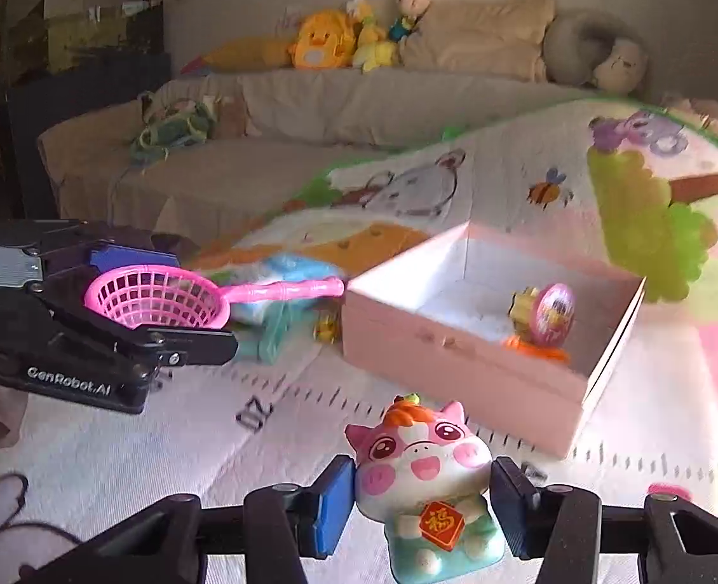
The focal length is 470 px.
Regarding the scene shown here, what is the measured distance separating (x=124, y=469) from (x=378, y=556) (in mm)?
188

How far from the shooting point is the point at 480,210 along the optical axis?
74.5 cm

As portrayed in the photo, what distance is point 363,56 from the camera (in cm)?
149.3

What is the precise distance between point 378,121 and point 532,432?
1381 mm

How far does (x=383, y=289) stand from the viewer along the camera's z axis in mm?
402

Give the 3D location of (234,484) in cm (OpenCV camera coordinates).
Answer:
(-8.4, 12.1, 28.2)

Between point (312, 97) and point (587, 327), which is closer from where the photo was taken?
point (587, 327)

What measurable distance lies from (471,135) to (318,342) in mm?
619

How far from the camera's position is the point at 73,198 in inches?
70.48

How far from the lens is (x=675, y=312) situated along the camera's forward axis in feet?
1.407

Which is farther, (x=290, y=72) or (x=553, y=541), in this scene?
(x=290, y=72)

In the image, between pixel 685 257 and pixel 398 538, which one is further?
pixel 685 257

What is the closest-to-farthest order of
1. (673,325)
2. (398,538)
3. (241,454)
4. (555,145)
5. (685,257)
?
1. (398,538)
2. (241,454)
3. (673,325)
4. (685,257)
5. (555,145)

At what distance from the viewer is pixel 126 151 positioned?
180.5cm

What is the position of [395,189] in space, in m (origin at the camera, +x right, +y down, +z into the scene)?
(0.067, -0.199, 0.900)

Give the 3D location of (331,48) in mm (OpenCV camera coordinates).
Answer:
(-127, -932, 1642)

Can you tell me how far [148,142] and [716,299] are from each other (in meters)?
1.806

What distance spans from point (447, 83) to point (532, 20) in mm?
338

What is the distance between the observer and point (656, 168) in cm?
53.8

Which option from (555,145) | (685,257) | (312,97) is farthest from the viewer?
(312,97)

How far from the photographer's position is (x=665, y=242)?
49.2cm

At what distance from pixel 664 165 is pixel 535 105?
2.488ft

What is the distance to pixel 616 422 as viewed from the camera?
315mm
